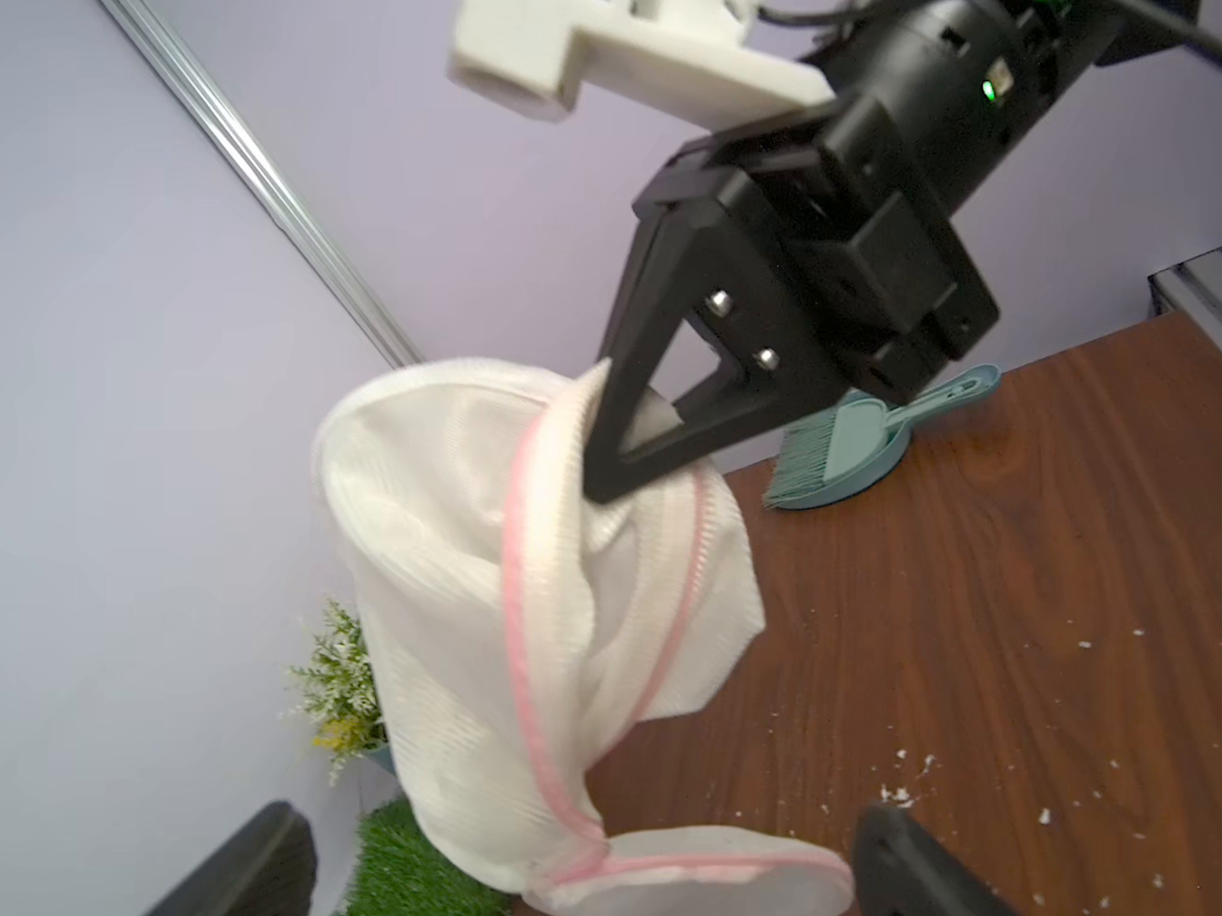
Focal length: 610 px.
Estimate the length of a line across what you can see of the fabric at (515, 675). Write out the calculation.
Real span ~ 12.5 cm
Endpoints: (385, 716), (758, 600)
Apparent span = sqrt((758 - 385)**2 + (716 - 600)**2) = 391 px
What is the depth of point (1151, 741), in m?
0.295
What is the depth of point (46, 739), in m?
0.444
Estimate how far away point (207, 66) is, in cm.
62.4
